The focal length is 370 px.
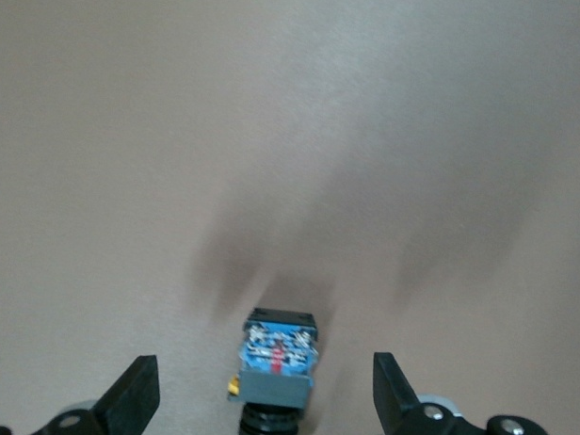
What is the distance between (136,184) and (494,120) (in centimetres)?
19.8

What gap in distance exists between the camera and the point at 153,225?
0.196 metres

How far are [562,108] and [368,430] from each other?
205 mm

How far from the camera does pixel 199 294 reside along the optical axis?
196 millimetres

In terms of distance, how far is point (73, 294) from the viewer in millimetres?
195

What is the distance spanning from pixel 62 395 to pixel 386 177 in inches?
8.29

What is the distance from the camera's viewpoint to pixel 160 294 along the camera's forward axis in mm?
195

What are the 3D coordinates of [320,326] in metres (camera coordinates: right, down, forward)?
(0.017, 0.059, 0.196)

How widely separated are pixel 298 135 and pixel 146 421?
0.488 feet

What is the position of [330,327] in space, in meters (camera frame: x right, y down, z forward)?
(0.022, 0.059, 0.196)

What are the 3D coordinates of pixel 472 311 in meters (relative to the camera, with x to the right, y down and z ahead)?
(0.099, 0.051, 0.195)

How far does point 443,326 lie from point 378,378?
73 mm

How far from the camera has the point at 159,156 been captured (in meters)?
0.197

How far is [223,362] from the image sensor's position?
19.5 cm

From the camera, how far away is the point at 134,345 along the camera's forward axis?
0.638 ft

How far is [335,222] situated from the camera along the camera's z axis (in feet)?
0.646

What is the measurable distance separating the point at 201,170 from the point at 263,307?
0.081 meters

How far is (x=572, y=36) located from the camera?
0.199 metres
